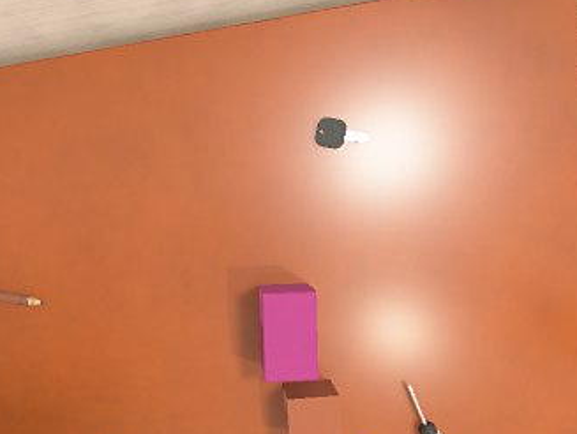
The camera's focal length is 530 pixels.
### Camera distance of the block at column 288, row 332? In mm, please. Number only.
444

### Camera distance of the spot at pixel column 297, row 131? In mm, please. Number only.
500

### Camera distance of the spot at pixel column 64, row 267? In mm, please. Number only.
479

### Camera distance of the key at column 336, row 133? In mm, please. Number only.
500

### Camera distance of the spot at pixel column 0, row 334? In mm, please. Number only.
473

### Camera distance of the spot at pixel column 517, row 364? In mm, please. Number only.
522

